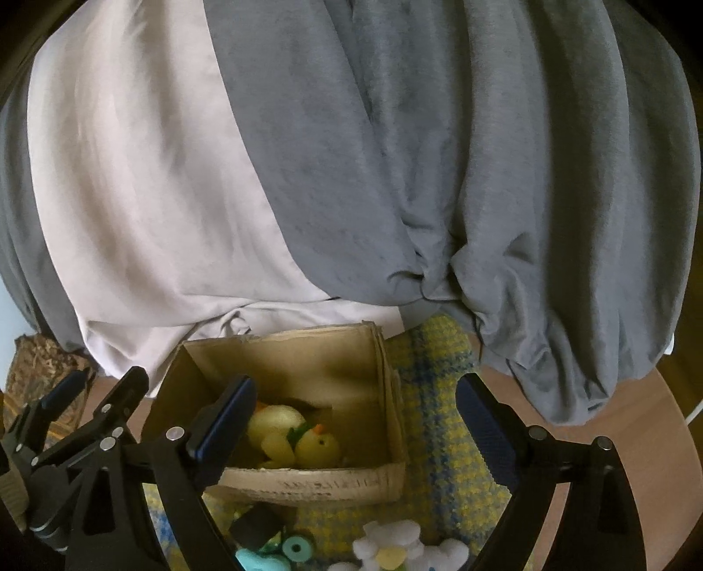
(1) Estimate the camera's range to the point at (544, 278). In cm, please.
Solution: 35.0 cm
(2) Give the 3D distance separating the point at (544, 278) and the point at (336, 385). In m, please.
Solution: 0.348 m
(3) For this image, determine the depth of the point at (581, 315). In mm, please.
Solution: 269 mm
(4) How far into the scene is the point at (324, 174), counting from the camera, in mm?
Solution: 272 mm
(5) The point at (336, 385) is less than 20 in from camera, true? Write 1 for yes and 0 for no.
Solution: 1
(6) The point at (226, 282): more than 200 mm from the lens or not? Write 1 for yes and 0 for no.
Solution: 1
